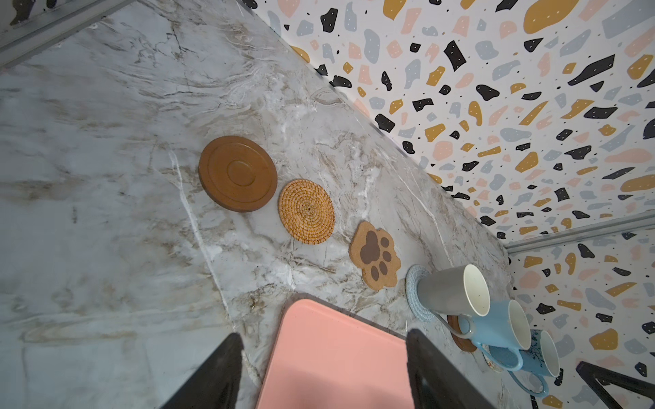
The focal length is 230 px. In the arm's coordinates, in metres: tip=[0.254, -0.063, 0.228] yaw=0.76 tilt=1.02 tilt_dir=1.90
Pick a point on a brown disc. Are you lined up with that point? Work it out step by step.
Brown disc: at (237, 171)
Where the gripper would land, going straight down: (212, 335)
Gap right in the picture ≈ -0.003 m
Gap up in the picture ≈ 0.200 m
Picture right, in the arm's axes = (cos(yaw), sin(yaw)) = (cos(0.76), sin(0.76)) = (0.725, 0.689)
Picture up, in the arm's axes = (-sin(yaw), cos(yaw)) = (-0.689, 0.725)
Move = gap right × picture right + gap up × picture up = -0.003 × (0.725, 0.689) + 0.200 × (-0.689, 0.725) = (-0.140, 0.143) m
Target = tip + move = (0.254, -0.063) + (-0.140, 0.143) = (0.114, 0.080) m
Length of the move = √((-0.140)² + 0.143²) = 0.200 m
Lined up (within 0.02 m)? 0.200 ≥ 0.02, so no
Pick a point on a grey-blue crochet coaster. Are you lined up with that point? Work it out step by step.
Grey-blue crochet coaster: at (417, 271)
Where the gripper would land, going straight down: (212, 335)
Gap right in the picture ≈ 0.386 m
Gap up in the picture ≈ 0.104 m
Picture right, in the arm's axes = (cos(yaw), sin(yaw)) = (cos(0.76), sin(0.76)) = (0.725, 0.689)
Picture up, in the arm's axes = (-sin(yaw), cos(yaw)) = (-0.689, 0.725)
Move = gap right × picture right + gap up × picture up = 0.386 × (0.725, 0.689) + 0.104 × (-0.689, 0.725) = (0.208, 0.341) m
Target = tip + move = (0.254, -0.063) + (0.208, 0.341) = (0.462, 0.278) m
Length of the move = √(0.208² + 0.341²) = 0.399 m
Lined up (within 0.02 m)? 0.399 ≥ 0.02, so no
